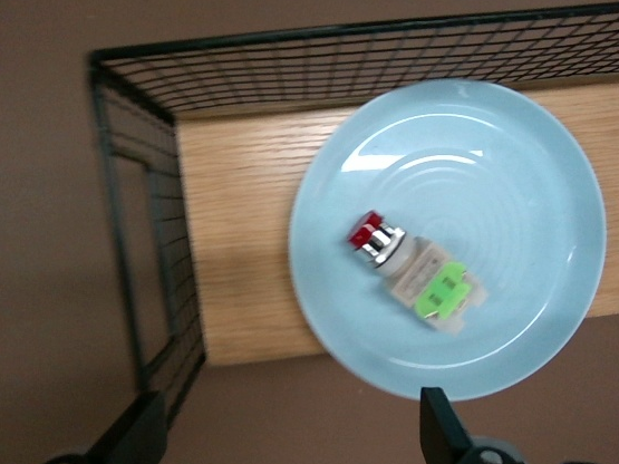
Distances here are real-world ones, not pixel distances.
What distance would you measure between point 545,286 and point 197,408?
13.03 inches

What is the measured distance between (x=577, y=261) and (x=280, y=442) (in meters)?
0.319

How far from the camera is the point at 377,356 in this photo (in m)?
0.297

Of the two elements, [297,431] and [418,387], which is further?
[297,431]

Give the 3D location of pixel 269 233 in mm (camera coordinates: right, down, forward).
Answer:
(-29, 1, 316)

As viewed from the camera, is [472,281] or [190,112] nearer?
[472,281]

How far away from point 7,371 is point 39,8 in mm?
334

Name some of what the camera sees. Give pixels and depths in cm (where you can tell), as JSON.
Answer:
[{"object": "red button", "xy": [408, 267], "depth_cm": 29.2}, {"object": "plate", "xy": [497, 164]}]

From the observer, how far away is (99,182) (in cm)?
40.3

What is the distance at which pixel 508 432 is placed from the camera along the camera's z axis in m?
0.442

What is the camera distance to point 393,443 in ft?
1.423

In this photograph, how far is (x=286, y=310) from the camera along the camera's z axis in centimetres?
32.2

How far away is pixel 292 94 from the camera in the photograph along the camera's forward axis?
13.47 inches

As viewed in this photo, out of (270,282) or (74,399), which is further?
(74,399)

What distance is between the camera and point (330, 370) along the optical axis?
426mm

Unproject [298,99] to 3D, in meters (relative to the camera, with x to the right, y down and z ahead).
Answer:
(-0.008, -0.100, 0.327)

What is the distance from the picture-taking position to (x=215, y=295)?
32.8 cm

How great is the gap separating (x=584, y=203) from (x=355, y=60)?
193 mm
